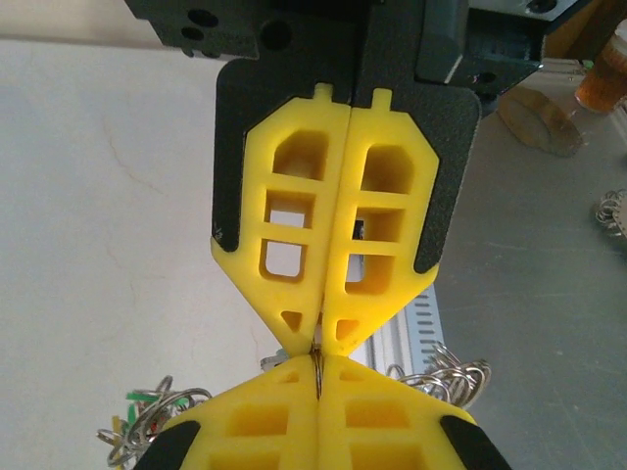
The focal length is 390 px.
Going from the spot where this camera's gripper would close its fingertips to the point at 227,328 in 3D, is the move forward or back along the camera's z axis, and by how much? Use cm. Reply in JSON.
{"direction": "forward", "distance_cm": 32.7}

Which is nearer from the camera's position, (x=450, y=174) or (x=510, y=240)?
(x=450, y=174)

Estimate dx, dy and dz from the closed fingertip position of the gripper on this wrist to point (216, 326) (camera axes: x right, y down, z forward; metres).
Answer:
(-0.109, 0.066, 0.327)

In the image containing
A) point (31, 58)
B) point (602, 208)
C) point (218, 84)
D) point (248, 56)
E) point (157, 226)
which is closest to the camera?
point (218, 84)

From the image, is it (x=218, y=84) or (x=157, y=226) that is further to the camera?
(x=157, y=226)

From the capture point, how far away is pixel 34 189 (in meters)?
0.50

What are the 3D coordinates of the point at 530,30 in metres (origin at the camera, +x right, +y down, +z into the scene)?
(0.053, -0.050, 0.094)

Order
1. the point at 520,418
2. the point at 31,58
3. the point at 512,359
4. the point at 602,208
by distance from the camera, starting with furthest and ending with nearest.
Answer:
1. the point at 31,58
2. the point at 602,208
3. the point at 512,359
4. the point at 520,418

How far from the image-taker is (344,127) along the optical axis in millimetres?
76

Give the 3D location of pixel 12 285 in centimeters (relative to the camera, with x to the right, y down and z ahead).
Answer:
(-33.9, 5.7, 42.8)

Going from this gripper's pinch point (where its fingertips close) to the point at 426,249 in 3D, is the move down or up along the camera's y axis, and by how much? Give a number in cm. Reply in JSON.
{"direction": "up", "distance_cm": 3.2}

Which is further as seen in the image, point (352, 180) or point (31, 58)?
point (31, 58)

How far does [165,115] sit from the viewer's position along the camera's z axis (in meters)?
0.59

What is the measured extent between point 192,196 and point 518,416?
18.01 inches

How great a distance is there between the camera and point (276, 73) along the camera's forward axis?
0.240ft

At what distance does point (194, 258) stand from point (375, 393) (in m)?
0.42

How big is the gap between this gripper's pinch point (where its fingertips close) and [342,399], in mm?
23

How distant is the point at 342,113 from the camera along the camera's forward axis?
7.5 centimetres

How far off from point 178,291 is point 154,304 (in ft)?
0.10

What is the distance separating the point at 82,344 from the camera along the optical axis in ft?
1.31

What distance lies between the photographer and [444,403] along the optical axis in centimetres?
6.8

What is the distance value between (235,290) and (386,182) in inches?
14.92

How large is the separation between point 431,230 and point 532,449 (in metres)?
0.41

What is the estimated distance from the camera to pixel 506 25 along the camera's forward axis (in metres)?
0.09

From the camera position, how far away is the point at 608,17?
82.7cm

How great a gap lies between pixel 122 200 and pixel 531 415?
21.20 inches

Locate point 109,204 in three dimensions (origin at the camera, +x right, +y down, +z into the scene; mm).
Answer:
(-265, -39, 495)
